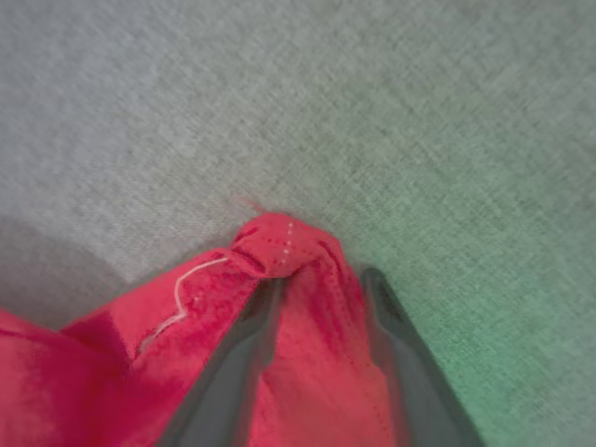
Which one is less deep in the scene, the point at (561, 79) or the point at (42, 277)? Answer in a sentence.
Out of the point at (561, 79) and the point at (42, 277), closest to the camera is the point at (561, 79).
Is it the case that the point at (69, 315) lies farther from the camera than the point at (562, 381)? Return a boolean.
True
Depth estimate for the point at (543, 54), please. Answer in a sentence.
The estimated depth of the point at (543, 54) from the camera is 2.7 inches.
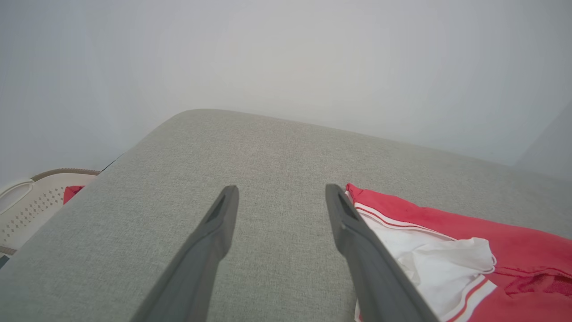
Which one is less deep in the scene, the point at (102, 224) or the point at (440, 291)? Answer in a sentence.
Out of the point at (102, 224) and the point at (440, 291), closest to the camera is the point at (440, 291).
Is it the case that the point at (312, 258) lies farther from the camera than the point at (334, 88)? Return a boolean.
False
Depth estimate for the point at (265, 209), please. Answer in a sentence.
The estimated depth of the point at (265, 209) from the camera is 10.4 inches.
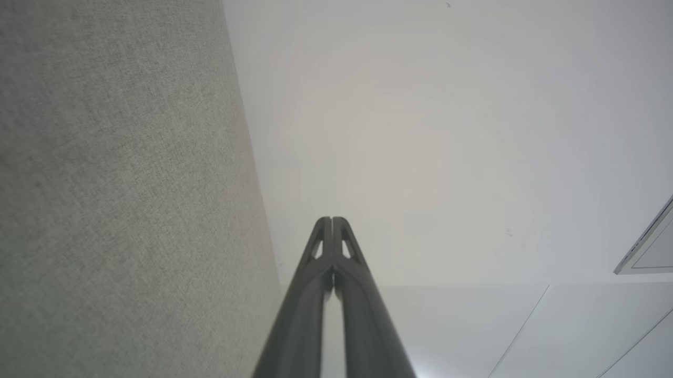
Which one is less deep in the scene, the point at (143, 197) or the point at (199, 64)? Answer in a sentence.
Out of the point at (143, 197) and the point at (199, 64), closest to the camera is the point at (143, 197).
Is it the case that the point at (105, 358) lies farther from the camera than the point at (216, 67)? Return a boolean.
False
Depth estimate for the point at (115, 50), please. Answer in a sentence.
The estimated depth of the point at (115, 50) from the camera is 5.8 inches.
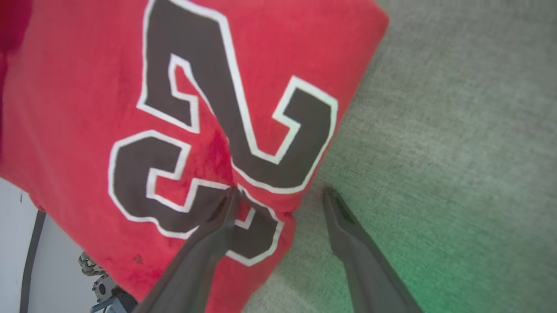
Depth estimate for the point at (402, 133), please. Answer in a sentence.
The estimated depth of the point at (402, 133) from the camera is 3.2 inches.
